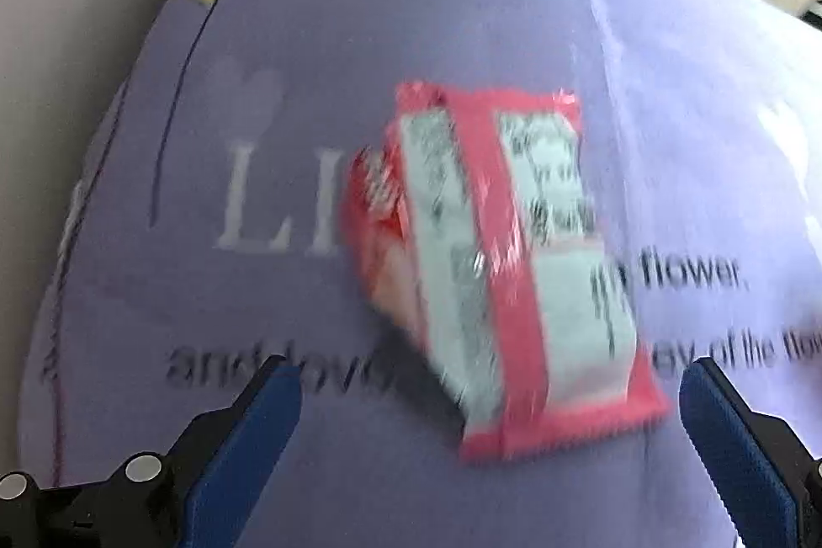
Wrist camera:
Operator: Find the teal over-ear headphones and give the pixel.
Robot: I can't see the teal over-ear headphones here.
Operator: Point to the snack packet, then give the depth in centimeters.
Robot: <502, 261>, 14.7 centimetres
